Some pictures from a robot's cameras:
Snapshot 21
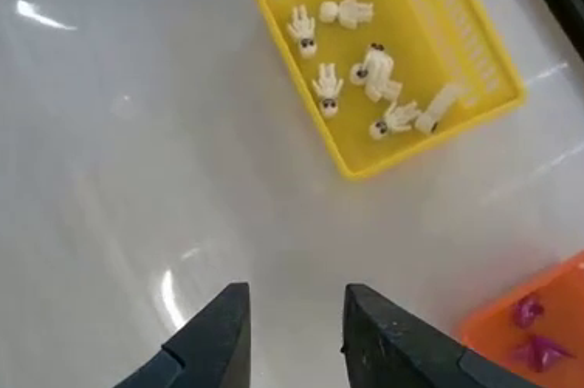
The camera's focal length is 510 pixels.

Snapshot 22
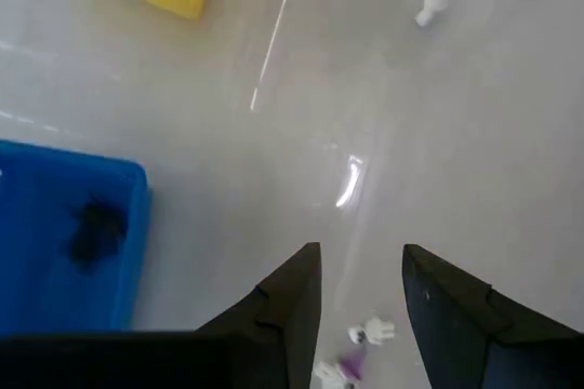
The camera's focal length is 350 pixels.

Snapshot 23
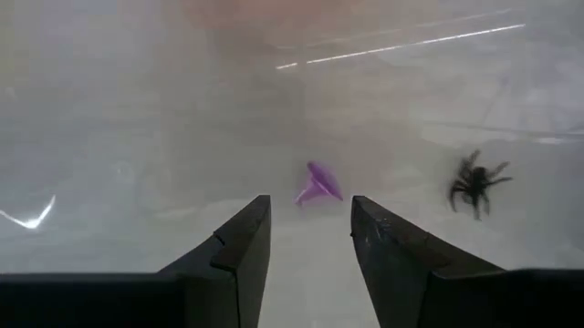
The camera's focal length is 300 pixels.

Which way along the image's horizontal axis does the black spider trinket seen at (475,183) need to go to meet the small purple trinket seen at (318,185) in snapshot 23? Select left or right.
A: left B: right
A
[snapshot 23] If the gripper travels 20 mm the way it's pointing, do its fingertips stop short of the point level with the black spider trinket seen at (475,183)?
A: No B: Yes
B
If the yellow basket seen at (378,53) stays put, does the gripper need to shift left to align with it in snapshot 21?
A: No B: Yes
A
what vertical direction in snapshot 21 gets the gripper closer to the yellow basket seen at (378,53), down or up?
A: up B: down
A
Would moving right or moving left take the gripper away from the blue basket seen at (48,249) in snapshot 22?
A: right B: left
A
